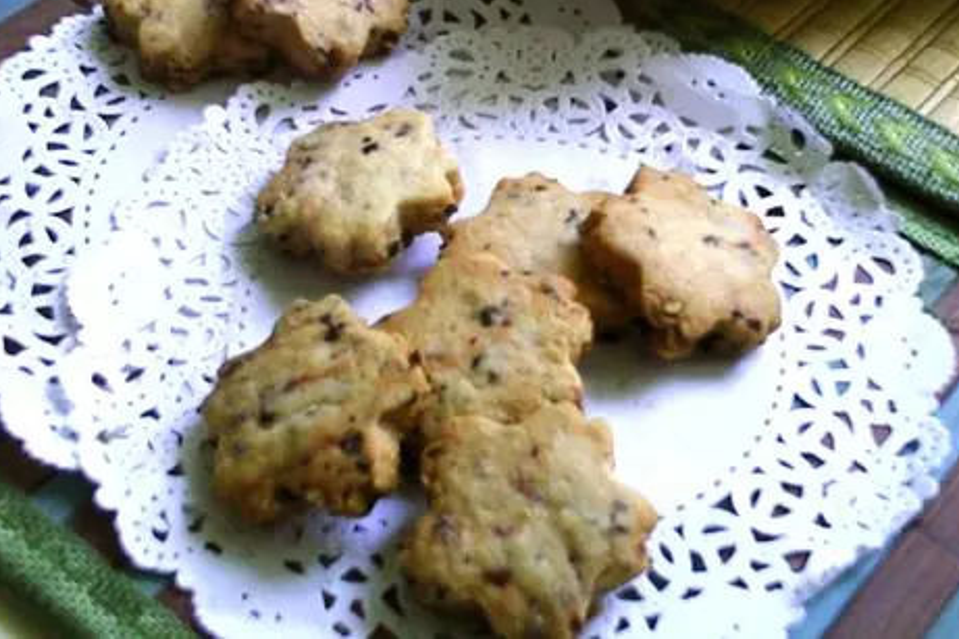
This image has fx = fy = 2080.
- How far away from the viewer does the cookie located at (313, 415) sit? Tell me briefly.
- 43.9 centimeters.
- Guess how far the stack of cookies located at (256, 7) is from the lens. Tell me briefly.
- Estimated at 51.5 centimeters.
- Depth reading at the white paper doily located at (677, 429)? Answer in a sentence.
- That's 46.6 centimeters.
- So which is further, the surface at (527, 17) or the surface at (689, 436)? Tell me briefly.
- the surface at (527, 17)
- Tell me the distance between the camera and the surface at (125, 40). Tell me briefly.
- Somewhere near 53.1 centimeters.
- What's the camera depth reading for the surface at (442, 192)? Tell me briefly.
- 48.7 centimeters.
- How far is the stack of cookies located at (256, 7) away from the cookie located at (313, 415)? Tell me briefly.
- roughly 12.2 centimeters
